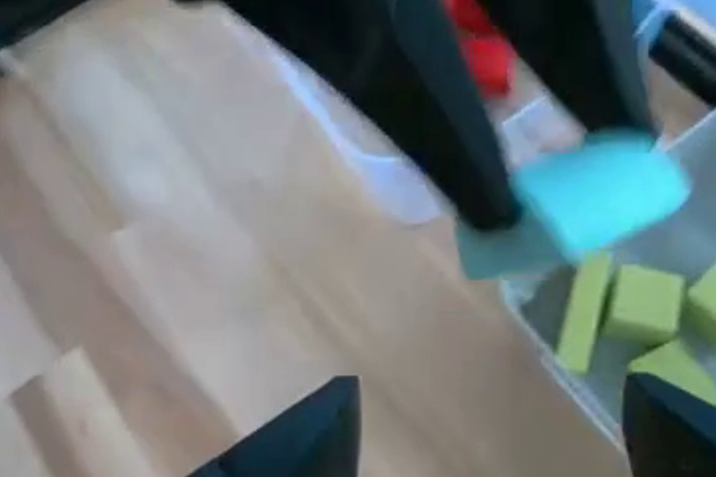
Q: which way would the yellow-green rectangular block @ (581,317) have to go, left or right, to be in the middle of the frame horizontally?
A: left
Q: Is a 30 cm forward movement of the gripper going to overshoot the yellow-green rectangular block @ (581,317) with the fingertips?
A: Yes.
